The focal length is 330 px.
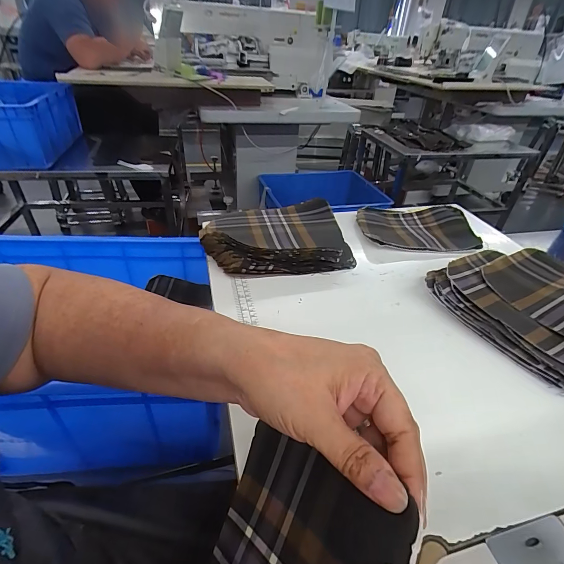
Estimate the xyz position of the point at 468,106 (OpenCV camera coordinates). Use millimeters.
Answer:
(1097, -1035, 1971)

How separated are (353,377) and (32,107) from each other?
1263 mm

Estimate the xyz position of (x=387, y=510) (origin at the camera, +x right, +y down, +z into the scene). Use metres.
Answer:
(0.053, 0.114, 0.167)

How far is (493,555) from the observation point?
0.228 metres

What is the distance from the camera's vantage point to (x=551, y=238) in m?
1.217

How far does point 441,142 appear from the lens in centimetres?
157.4

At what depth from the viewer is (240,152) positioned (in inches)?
67.20

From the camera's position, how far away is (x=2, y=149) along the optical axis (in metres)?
0.997

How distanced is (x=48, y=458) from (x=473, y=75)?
221.0cm

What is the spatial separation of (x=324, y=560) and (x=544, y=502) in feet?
0.622

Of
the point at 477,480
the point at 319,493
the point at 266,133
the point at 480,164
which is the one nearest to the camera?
the point at 319,493

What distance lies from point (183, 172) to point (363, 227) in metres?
2.107

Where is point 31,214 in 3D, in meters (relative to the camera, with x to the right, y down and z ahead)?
(-1.188, -0.319, 1.586)

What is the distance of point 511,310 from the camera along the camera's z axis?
0.410 metres

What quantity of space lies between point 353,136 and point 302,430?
2.432m

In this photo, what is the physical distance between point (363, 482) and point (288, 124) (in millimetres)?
1566

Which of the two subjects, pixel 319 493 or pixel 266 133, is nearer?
pixel 319 493

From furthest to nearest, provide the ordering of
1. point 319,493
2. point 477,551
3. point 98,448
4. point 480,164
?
point 480,164
point 98,448
point 477,551
point 319,493

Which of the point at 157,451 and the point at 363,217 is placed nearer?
the point at 157,451

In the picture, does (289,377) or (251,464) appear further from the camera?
(251,464)

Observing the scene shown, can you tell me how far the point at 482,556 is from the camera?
227 mm

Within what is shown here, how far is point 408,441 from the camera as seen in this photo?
179 mm

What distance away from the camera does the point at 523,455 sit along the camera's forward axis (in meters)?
0.282
